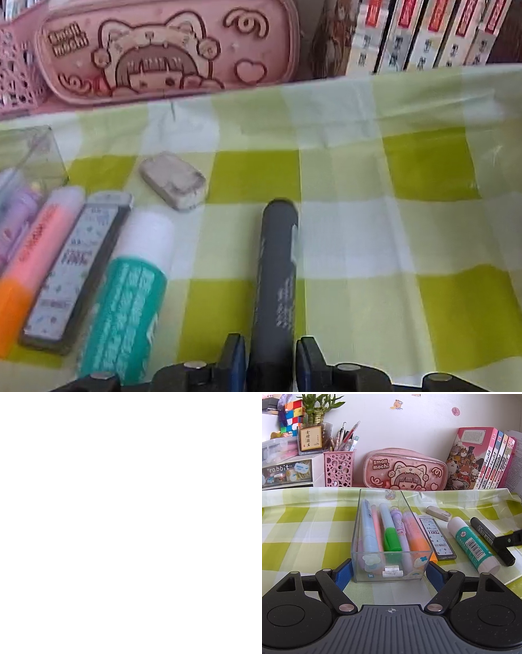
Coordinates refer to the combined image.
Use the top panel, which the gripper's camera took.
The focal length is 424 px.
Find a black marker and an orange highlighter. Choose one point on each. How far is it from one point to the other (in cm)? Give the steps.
Black marker: pixel (274, 295), depth ≈ 17.0 cm
Orange highlighter: pixel (5, 307), depth ≈ 18.2 cm
Gap in the image plane ≈ 13.5 cm
Depth gap = 18.2 - 17.0 = 1.2 cm
Distance = √(gap in the image plane² + depth gap²) = √(13.5² + 1.2²) = 13.6 cm
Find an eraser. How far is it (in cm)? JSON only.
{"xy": [176, 180], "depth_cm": 24.7}
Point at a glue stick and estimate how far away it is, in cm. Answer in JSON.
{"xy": [130, 301], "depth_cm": 16.6}
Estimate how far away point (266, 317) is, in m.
0.152
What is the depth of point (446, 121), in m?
0.244
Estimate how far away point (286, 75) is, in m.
0.325
